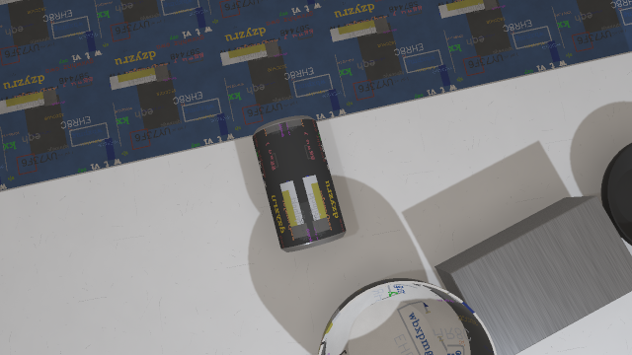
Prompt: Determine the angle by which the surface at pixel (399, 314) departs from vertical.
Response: 90 deg

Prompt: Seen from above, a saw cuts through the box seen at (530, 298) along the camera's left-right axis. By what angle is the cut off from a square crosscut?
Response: 64 deg

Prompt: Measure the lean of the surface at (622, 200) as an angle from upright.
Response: 90 deg

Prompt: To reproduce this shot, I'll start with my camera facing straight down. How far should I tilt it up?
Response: 5 deg

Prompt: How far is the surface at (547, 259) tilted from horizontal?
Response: 0 deg

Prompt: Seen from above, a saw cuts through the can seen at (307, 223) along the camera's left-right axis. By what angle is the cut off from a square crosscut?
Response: 14 deg

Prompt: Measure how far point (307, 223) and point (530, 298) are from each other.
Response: 218 mm

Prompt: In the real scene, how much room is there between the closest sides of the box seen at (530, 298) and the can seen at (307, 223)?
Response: 103 mm

